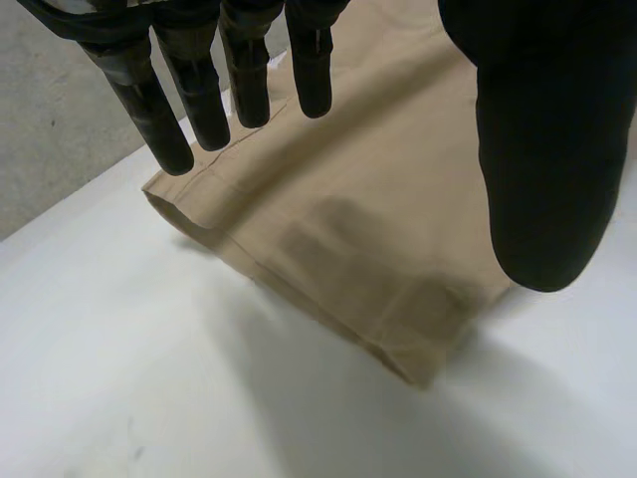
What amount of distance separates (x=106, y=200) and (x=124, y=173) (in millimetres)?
71

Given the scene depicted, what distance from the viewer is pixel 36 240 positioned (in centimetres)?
55.3

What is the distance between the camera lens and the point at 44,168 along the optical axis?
0.616m

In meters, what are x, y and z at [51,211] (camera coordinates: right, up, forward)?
(-0.424, 0.049, 0.612)

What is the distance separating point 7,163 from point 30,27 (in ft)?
0.658

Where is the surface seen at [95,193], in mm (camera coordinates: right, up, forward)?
(-344, 75, 595)

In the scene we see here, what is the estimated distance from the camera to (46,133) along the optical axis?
0.603m

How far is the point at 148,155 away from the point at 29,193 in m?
0.196

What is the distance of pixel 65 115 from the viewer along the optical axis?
23.92 inches

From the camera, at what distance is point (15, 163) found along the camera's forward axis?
595mm

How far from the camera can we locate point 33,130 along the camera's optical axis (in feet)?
1.945

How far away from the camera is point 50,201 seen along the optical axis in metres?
0.633

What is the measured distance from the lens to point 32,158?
1.978ft

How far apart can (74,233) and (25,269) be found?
0.071 meters

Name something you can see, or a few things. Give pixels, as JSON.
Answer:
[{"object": "shorts", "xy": [358, 220]}, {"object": "table", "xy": [120, 378]}]
